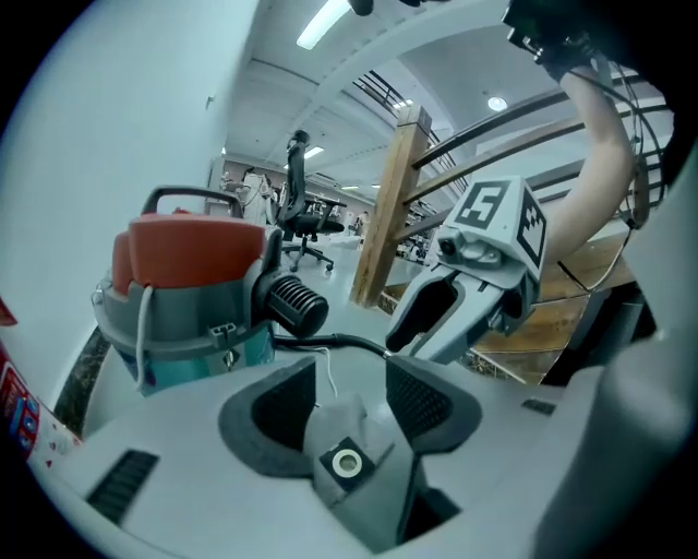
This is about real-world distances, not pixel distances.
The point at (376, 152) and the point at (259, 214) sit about 129.7 inches from each other.
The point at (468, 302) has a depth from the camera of 4.7 inches.
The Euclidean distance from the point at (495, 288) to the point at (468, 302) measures 1.0 inches.
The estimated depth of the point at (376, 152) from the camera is 138.1 inches.
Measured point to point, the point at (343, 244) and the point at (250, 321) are 143.0 inches apart.
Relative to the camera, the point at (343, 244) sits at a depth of 146.1 inches.
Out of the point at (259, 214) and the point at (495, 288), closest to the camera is the point at (495, 288).
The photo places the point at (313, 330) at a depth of 6.3 inches.
